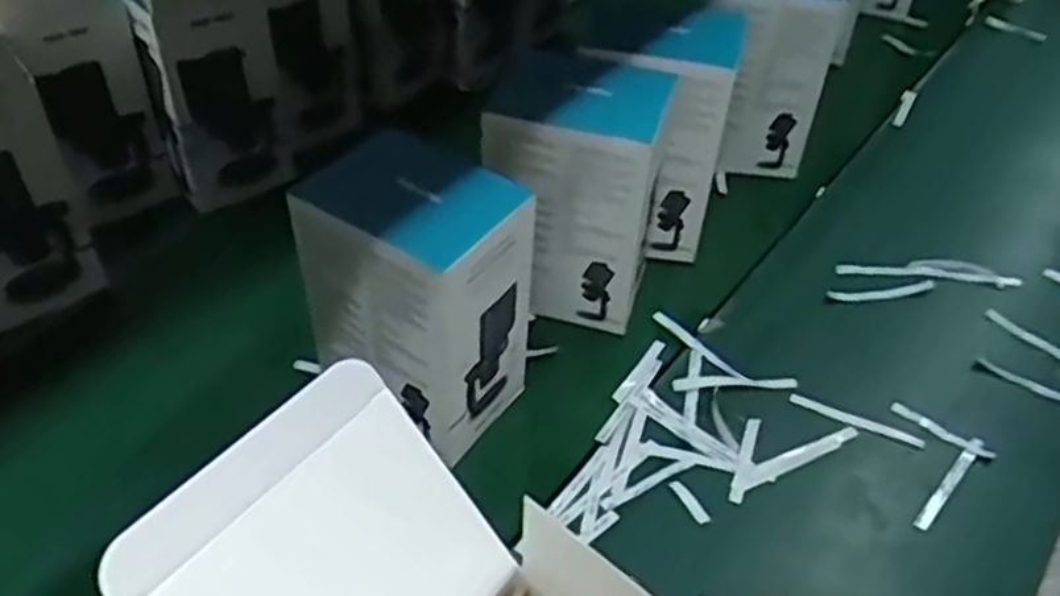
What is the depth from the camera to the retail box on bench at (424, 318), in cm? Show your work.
Opposite edges: (448, 152), (450, 467)
Physical size across the line of sight ≈ 26.1 cm
Size in the image = √((450 − 448)² + (467 − 152)²) = 315 px
Focal length ≈ 900 px
Depth = focal length × physical size ÷ size in the image = 900 × 26.1 ÷ 315 = 74.6 cm
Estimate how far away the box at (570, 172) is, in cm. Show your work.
Opposite edges: (587, 57), (537, 315)
Physical size across the line of sight ≈ 24.9 cm
Size in the image = √((587 − 537)² + (315 − 57)²) = 263 px
Depth = focal length × physical size ÷ size in the image = 900 × 24.9 ÷ 263 = 85.2 cm
